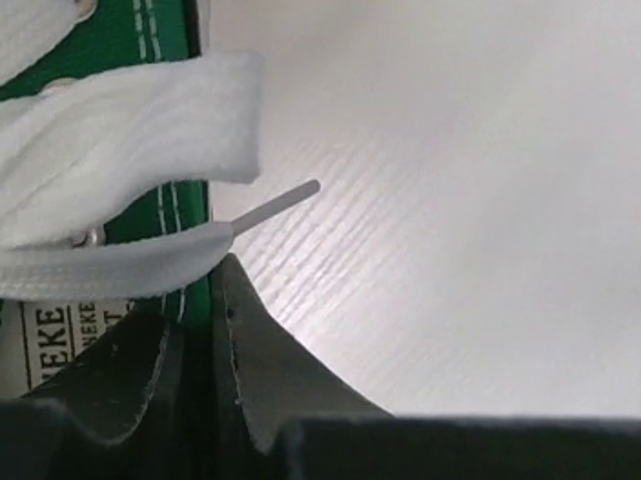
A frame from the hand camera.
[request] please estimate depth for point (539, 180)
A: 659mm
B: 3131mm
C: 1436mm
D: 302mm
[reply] D
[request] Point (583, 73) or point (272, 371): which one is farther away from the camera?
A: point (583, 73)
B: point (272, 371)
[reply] A
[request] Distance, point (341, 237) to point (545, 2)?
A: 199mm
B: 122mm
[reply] B
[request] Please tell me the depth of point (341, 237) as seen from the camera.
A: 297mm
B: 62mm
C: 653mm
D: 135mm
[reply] A
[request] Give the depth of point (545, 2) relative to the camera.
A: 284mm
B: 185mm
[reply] A
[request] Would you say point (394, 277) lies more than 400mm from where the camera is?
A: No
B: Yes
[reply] A
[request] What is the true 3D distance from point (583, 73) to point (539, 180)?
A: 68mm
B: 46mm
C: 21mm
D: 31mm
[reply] B
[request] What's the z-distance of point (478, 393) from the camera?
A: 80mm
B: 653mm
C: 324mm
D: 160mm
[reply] C
